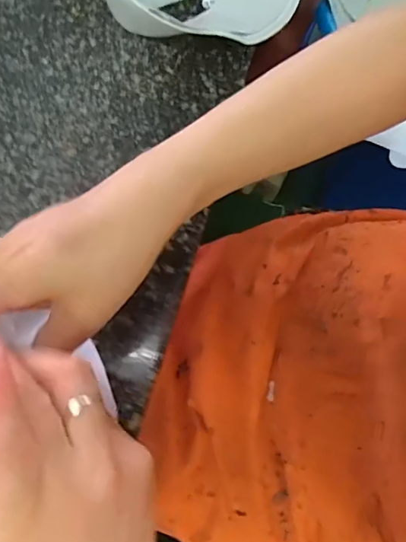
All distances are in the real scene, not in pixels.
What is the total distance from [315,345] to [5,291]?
10.43 inches

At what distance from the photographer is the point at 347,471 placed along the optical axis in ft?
1.25

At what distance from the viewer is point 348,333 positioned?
0.40 meters

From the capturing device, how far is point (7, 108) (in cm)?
37.2

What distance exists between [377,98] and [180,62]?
0.566ft

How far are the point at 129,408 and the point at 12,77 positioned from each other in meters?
0.27

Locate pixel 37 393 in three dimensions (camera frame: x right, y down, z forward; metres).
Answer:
(-0.069, 0.049, 0.217)

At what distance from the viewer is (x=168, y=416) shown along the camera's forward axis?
463mm

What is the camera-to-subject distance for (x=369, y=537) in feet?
1.23

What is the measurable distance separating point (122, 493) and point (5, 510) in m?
0.04

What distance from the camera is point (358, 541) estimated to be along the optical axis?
38.0 cm

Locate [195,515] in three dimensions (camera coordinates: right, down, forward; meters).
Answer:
(-0.006, 0.203, 0.456)

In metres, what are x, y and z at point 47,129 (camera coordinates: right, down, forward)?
(-0.118, -0.110, 0.368)

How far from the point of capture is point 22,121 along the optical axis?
0.37 meters

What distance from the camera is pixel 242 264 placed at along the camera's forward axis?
486 mm

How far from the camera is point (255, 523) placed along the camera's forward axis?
43.9 centimetres
